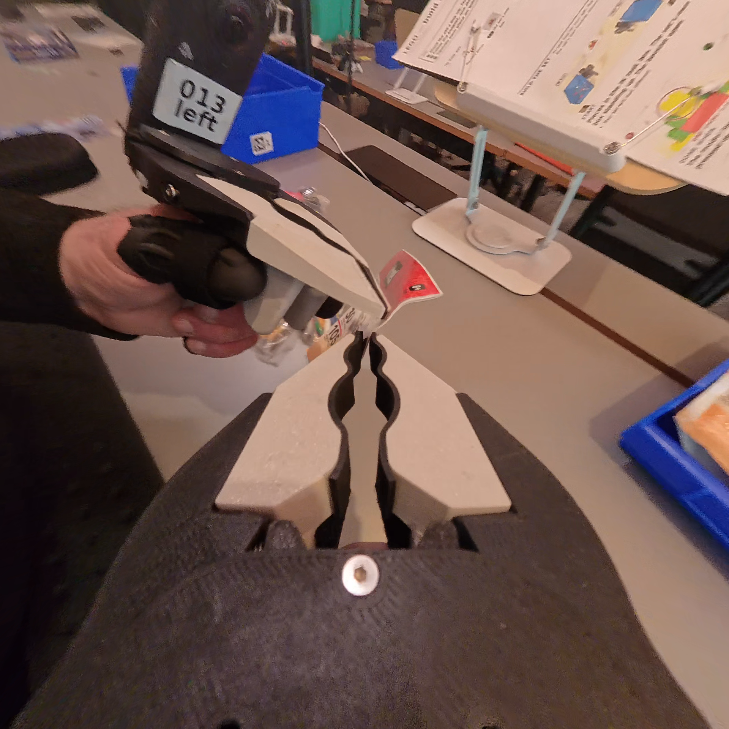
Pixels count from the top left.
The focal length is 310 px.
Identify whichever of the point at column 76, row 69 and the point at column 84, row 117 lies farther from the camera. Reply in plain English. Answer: The point at column 76, row 69 is deeper.
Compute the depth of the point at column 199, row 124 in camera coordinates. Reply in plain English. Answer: That's 17.5 cm.
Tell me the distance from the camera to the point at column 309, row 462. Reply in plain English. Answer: It's about 7.3 cm away.
